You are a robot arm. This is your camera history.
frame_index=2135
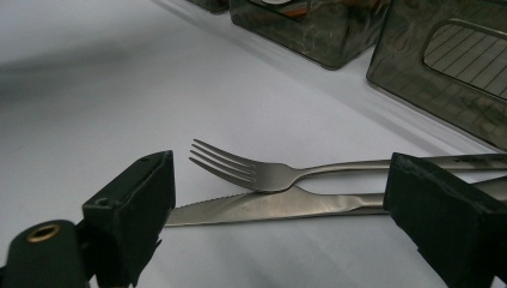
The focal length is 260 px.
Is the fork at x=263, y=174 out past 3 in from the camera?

Yep.

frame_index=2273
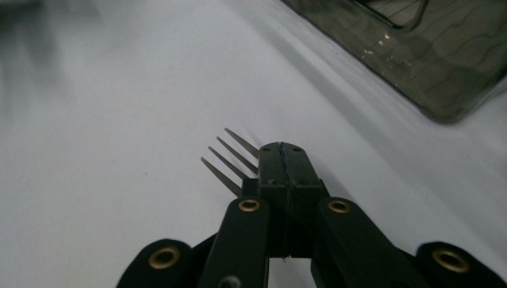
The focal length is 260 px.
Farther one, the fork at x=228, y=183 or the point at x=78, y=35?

The point at x=78, y=35.

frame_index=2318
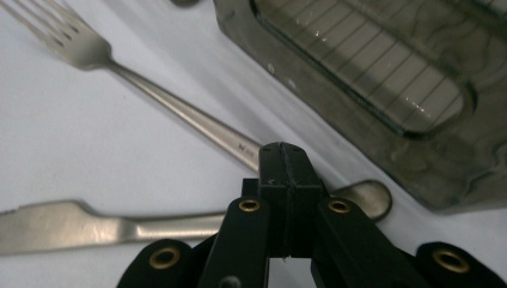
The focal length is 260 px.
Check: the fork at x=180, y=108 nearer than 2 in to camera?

Nope.

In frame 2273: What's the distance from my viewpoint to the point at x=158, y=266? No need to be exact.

Approx. 2 in.

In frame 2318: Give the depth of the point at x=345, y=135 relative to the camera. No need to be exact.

Approx. 5 in.

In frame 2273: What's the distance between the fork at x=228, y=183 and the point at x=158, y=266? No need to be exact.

Approx. 3 in.

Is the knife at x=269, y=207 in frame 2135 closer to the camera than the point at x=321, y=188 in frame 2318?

Nope.

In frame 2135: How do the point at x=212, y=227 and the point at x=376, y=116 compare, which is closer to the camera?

The point at x=212, y=227.

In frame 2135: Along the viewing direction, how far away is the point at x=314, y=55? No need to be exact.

Approx. 9 in.

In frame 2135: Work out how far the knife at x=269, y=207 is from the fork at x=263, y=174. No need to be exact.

Approx. 1 in.

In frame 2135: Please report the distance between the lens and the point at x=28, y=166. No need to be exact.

Approx. 7 in.

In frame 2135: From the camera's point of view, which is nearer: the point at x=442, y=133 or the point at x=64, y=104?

The point at x=442, y=133.

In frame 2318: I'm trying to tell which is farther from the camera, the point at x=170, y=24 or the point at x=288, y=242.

The point at x=170, y=24.

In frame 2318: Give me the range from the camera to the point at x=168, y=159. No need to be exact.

Approx. 5 in.

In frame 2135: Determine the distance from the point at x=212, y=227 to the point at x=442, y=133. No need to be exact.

Approx. 6 in.

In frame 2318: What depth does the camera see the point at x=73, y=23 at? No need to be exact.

Approx. 6 in.

